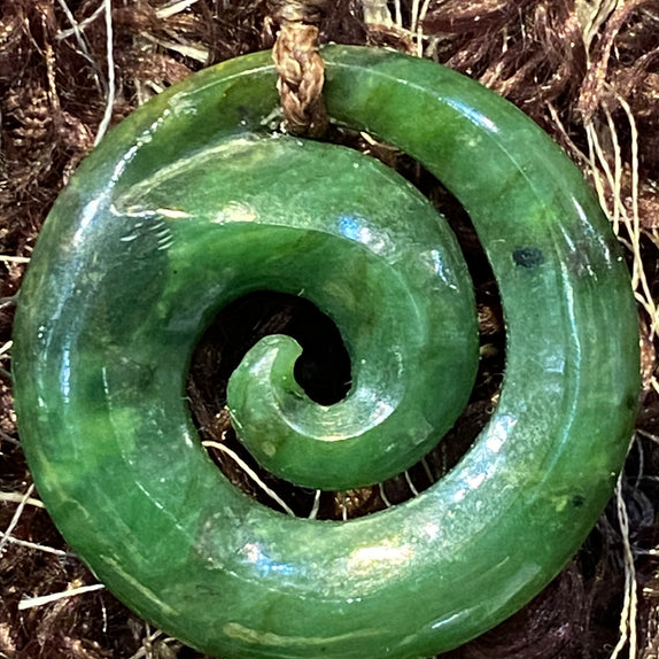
Q1. Report the depth value at the koru spiral pendant at pixel <392, 324>. (in centimetres)
A1. 12.4 cm.

Q2. Can you tell how far the surface at <541, 336> is from the camera in centimetres?
A2. 12.5 cm.

Q3. Estimate how far the surface at <16, 493> lies from the koru spiral pendant at pixel <392, 324> in the physical scene. (in centimetres)
A3. 3.1 cm.

Q4. From the surface at <541, 336>, how far is the surface at <369, 634> in centimetres?
A4. 2.3 cm.

Q5. Range to the surface at <369, 634> in centimetres?
A5. 12.3 cm.

Q6. Camera distance of the surface at <16, 493> in centimetres?
A6. 13.4 cm.

